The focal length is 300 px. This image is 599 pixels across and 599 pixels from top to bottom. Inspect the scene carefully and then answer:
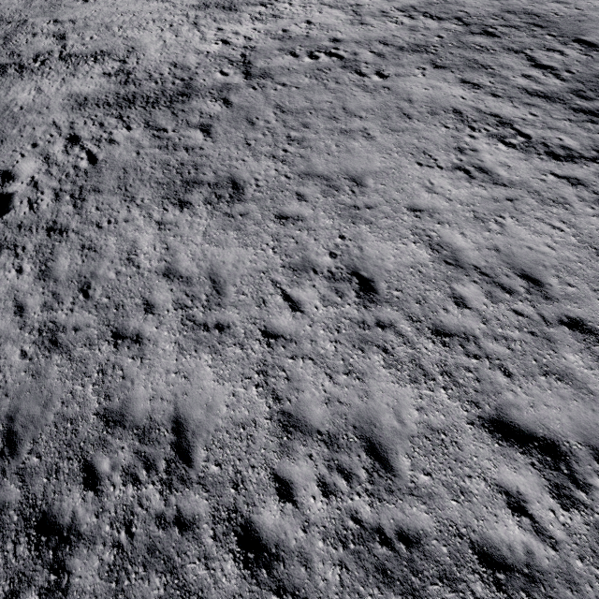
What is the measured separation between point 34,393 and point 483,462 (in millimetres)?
10235

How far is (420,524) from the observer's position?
5.28m

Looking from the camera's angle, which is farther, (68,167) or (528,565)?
(68,167)

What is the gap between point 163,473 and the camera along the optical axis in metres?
6.20

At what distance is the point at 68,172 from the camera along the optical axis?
40.2 ft

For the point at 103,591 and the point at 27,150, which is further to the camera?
the point at 27,150

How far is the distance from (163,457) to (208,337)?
2.78 meters

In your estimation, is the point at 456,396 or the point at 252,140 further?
the point at 252,140

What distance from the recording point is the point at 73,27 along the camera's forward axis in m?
21.2

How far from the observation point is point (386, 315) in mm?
7449

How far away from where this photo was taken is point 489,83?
39.7 feet

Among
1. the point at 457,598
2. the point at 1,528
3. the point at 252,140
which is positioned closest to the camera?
the point at 457,598

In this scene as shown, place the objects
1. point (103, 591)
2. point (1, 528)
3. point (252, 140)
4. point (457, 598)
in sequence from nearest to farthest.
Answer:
point (457, 598)
point (103, 591)
point (1, 528)
point (252, 140)

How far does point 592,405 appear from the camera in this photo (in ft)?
19.4

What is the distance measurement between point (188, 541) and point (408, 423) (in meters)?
4.74

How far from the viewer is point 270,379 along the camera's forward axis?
22.8 feet

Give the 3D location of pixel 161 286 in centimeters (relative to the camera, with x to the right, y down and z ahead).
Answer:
(-403, -37, 875)

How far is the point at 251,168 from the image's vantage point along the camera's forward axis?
1108cm

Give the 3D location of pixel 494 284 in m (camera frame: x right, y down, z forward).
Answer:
(4.93, -0.37, 7.57)

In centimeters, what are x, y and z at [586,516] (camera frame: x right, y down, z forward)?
(486, 367, 508)

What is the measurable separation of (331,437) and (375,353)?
2.10 meters

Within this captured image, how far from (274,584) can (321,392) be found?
3.31 meters

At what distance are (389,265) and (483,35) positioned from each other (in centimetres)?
1437
